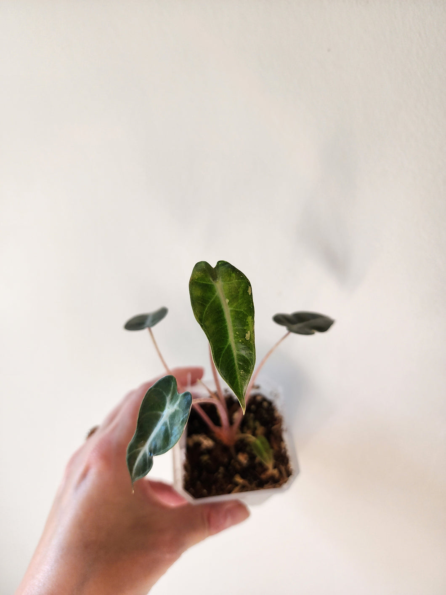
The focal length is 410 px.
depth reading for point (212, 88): 273 mm
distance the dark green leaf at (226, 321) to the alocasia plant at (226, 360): 22 mm
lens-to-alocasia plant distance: 211 mm
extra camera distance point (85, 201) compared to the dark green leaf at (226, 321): 100 mm
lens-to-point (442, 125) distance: 257 mm
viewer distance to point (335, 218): 291 mm
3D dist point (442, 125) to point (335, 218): 85 mm
